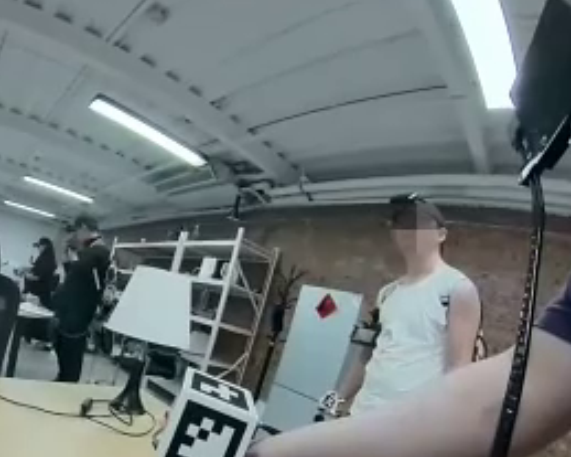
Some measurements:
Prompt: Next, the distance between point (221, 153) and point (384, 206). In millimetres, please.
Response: 1800 mm.

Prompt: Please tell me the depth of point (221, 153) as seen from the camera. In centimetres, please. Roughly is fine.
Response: 395 cm.

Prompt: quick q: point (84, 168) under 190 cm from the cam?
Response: No.

